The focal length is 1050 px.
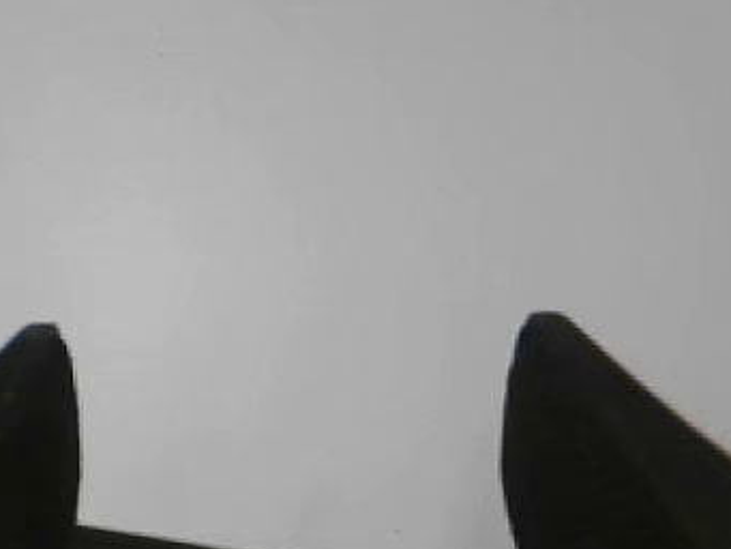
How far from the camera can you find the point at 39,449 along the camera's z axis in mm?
105

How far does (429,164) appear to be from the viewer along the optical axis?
35.6cm

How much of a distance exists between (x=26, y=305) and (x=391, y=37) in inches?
6.18

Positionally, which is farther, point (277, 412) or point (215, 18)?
point (215, 18)

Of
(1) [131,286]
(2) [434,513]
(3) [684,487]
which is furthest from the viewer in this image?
(1) [131,286]

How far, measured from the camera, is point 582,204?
1.151ft

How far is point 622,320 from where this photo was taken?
0.34m

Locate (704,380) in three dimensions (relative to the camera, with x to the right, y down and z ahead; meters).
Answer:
(0.102, 0.031, 0.331)

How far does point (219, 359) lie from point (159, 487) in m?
0.04

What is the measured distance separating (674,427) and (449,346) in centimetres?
23.7

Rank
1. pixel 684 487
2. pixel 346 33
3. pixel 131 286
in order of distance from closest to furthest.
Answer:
pixel 684 487
pixel 131 286
pixel 346 33

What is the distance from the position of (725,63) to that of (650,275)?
3.40 inches

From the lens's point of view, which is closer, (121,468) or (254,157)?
(121,468)

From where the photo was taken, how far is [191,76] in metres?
0.37

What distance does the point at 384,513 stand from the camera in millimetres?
315

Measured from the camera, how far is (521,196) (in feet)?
1.15

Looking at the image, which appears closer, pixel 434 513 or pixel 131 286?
pixel 434 513

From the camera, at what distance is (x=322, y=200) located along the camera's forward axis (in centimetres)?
35.1

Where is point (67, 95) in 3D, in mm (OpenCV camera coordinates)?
(-106, -63, 365)

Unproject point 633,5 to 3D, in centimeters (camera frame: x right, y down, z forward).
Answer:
(9.6, -9.7, 37.9)

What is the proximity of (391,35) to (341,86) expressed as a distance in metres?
0.03

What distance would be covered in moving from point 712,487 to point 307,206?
270 millimetres

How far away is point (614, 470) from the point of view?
9.1cm
